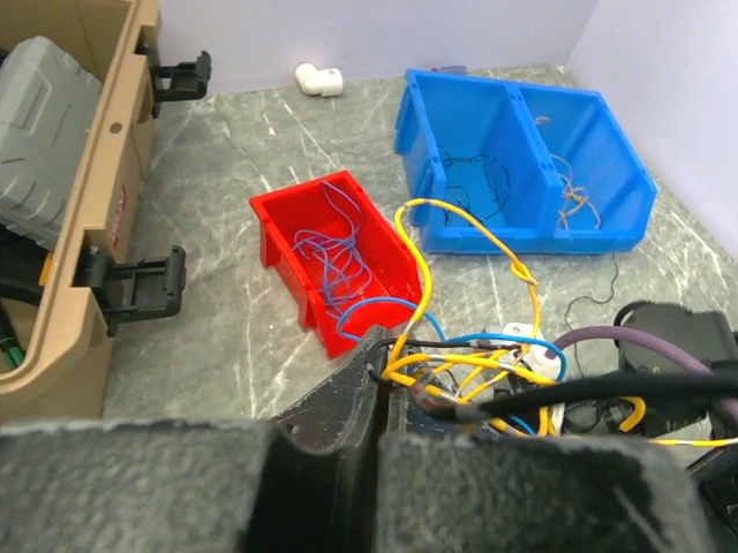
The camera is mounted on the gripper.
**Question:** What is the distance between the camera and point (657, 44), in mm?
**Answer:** ~797 mm.

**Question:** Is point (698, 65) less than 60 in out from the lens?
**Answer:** Yes.

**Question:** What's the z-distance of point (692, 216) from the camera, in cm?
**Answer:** ~77.1 cm.

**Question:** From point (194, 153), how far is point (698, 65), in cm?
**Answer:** ~77.4 cm.

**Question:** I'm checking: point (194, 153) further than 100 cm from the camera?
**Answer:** No.

